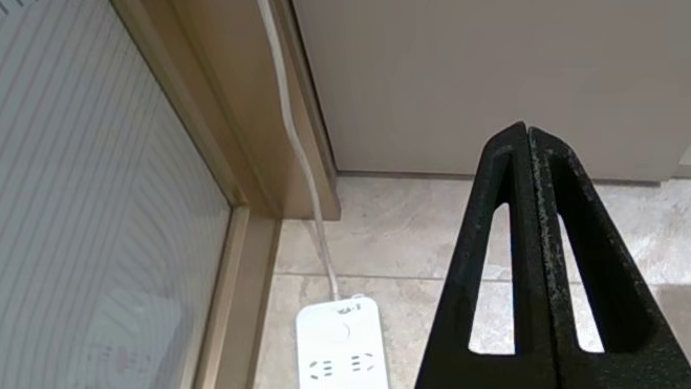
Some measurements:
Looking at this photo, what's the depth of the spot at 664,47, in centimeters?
roughly 57 cm
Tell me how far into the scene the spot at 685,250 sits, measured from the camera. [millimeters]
roughly 760 mm
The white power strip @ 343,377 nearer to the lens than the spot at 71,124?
no
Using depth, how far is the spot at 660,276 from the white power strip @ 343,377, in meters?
roughly 0.38 m
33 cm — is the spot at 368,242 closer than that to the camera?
no
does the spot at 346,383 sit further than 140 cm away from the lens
no
